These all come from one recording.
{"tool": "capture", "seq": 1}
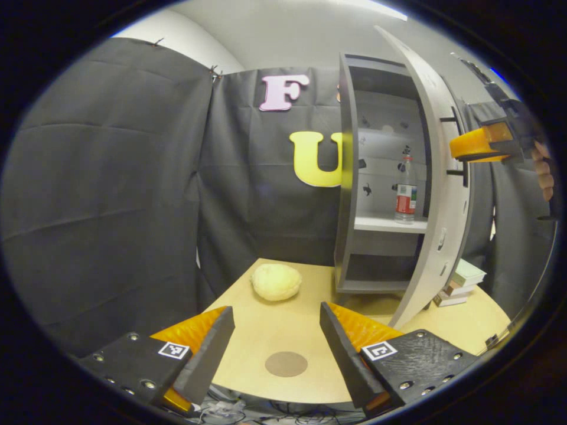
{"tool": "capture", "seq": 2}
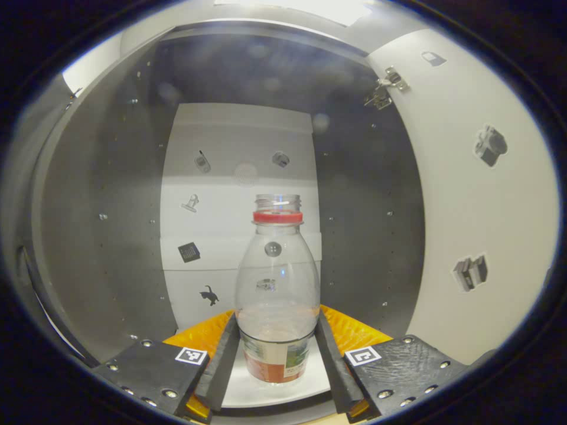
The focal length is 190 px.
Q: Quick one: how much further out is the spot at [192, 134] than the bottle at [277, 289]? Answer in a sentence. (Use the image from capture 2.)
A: How much farther the spot at [192, 134] is than the bottle at [277, 289] from the camera: 27.9 cm.
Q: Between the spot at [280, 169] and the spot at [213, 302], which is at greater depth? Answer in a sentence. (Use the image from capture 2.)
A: Of the spot at [280, 169] and the spot at [213, 302], the more distant from the viewpoint is the spot at [280, 169].
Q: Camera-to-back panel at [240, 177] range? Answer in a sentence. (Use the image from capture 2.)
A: The z-distance from the camera to the back panel at [240, 177] is 41.1 cm.
